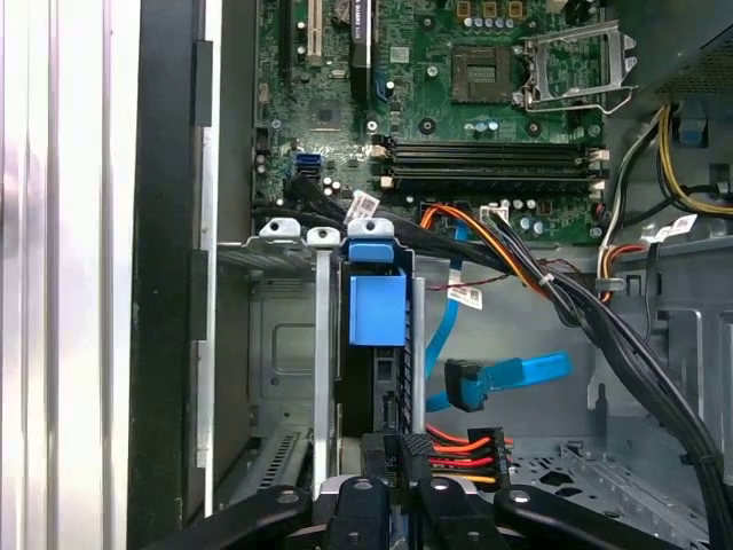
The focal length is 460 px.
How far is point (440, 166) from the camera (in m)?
0.308
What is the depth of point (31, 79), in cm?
33.4
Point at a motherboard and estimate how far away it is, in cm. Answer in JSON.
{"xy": [391, 97], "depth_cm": 31.8}
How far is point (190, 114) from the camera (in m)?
0.158
